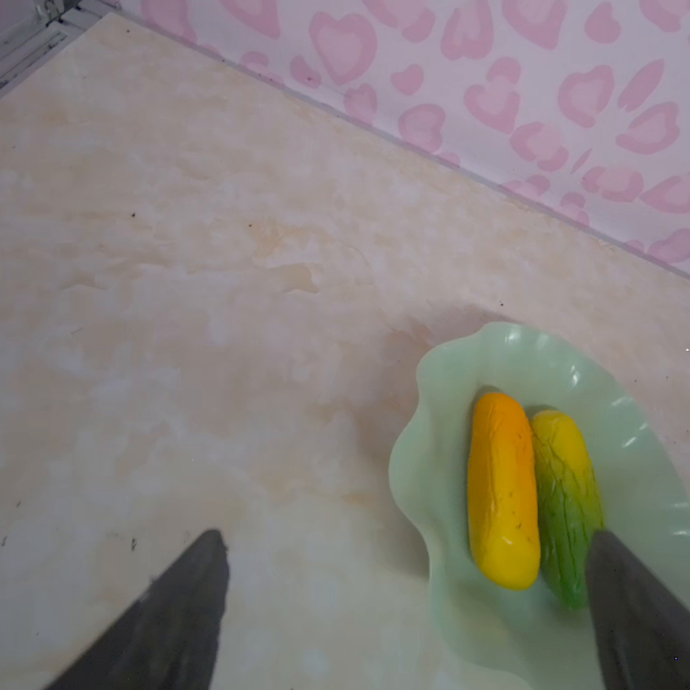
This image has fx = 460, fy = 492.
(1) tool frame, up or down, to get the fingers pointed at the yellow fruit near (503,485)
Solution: down
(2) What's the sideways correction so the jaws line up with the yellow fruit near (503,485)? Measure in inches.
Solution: 2.6 inches to the right
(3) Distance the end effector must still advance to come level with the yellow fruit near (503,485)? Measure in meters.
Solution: 0.154 meters
